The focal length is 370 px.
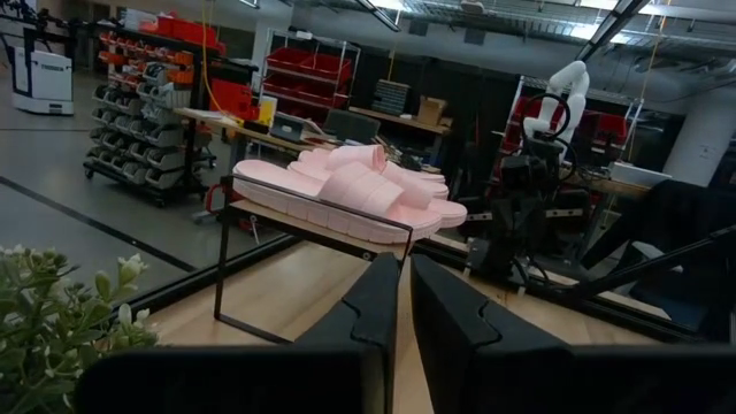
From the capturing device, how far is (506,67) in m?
4.49

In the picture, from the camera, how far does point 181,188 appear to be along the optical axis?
302.2 centimetres

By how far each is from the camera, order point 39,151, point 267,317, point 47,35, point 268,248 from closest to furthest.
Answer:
point 267,317 → point 268,248 → point 39,151 → point 47,35

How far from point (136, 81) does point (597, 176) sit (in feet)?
10.78

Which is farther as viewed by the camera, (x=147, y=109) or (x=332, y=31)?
(x=332, y=31)

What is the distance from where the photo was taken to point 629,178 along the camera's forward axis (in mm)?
2244

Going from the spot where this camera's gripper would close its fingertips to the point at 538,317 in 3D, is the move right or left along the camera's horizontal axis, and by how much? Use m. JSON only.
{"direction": "right", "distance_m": 0.279}

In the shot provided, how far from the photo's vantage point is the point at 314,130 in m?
2.51

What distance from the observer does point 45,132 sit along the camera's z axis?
4008 mm

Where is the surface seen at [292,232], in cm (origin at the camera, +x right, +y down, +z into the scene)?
(-8.2, 2.4, 39.1)

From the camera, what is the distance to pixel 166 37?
8.553ft

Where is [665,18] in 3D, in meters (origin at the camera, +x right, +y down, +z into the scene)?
(3.016, -1.958, 3.767)

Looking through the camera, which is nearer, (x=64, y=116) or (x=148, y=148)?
(x=148, y=148)

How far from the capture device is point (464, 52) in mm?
4581

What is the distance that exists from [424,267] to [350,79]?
4932mm

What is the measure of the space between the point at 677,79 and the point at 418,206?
16.779ft

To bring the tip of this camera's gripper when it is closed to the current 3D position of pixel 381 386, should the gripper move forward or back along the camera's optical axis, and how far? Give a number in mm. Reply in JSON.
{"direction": "back", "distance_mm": 57}

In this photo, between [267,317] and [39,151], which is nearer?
[267,317]

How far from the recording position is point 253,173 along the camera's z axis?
1.381 ft

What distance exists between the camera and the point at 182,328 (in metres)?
0.41

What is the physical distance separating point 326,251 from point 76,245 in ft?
6.91

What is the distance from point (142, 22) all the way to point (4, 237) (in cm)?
169.5

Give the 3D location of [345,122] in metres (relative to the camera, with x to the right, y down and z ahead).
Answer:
(-0.204, -0.718, 3.045)

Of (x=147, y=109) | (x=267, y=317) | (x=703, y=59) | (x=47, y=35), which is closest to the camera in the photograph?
(x=267, y=317)

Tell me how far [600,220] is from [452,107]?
89.73 inches

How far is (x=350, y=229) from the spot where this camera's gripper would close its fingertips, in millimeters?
261

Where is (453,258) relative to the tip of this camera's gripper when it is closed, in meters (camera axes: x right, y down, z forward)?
(0.166, 0.082, 0.679)
